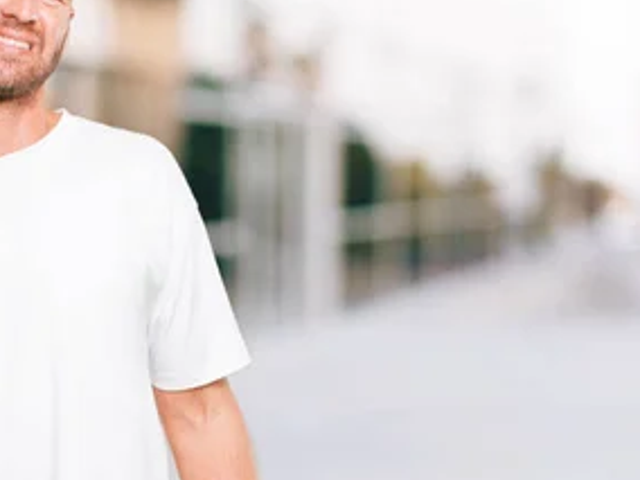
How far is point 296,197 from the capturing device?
16.9 m

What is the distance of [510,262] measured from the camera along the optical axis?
24.8 meters

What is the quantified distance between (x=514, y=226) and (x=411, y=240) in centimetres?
434

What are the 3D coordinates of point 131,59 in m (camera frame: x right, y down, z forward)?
(-1.23, -1.18, 12.10)

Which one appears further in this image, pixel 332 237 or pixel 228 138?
pixel 332 237

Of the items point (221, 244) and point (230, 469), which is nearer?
point (230, 469)

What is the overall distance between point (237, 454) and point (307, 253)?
49.2 ft

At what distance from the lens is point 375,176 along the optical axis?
62.0 ft

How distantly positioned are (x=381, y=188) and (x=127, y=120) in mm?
7320

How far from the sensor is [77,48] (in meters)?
10.6

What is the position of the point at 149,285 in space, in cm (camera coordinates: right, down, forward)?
(-17, 5, 188)

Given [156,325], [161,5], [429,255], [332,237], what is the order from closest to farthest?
[156,325], [161,5], [332,237], [429,255]

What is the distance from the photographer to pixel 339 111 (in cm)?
1820

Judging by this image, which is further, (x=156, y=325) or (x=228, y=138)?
(x=228, y=138)

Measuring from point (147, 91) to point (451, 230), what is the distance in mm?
10562

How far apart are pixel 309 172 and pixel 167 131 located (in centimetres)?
429

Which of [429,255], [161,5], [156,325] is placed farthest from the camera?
[429,255]

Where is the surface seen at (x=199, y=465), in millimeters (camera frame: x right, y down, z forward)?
(-129, 240, 1980)

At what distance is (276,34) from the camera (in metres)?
16.2

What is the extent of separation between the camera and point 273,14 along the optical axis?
16195mm

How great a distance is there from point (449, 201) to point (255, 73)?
733 centimetres

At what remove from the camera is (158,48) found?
42.0ft

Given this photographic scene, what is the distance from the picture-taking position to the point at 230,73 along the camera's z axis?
14906 millimetres
